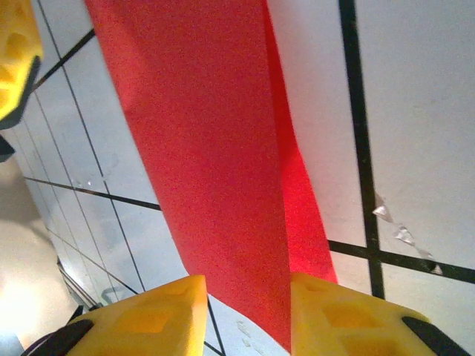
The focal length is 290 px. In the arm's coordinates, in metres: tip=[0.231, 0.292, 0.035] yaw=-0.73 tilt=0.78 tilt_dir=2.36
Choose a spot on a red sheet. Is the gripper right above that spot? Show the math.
Red sheet: at (190, 63)
Spot straight below the gripper: (286, 255)
Gap right in the picture ≈ -0.044 m
Gap up in the picture ≈ 0.065 m
Picture right, in the arm's axes = (cos(yaw), sin(yaw)) = (cos(-0.73), sin(-0.73)) = (0.745, -0.667)
Picture up, in the arm's axes = (-sin(yaw), cos(yaw)) = (0.667, 0.745)
Move = gap right × picture right + gap up × picture up = -0.044 × (0.745, -0.667) + 0.065 × (0.667, 0.745) = (0.011, 0.078) m
Target = tip + move = (0.231, 0.292) + (0.011, 0.078) = (0.242, 0.370) m
Length of the move = √(0.011² + 0.078²) = 0.079 m
Lined up (within 0.02 m)? 0.079 ≥ 0.02, so no
